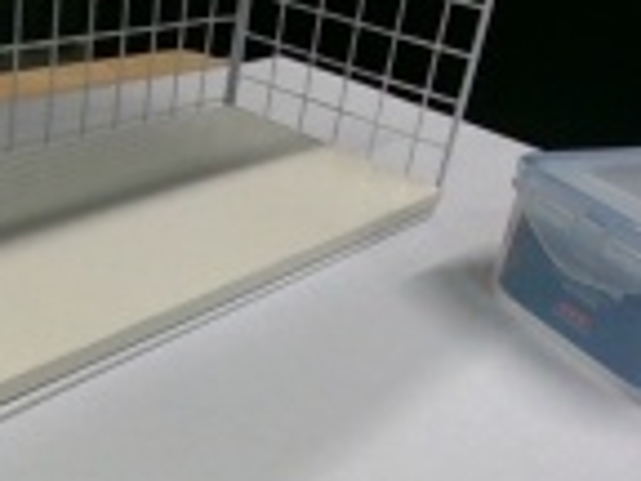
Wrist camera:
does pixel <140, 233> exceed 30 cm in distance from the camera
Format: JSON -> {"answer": true}
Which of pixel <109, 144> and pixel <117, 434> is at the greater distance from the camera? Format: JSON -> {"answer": "pixel <109, 144>"}
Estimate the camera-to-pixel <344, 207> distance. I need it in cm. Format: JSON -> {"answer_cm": 51}
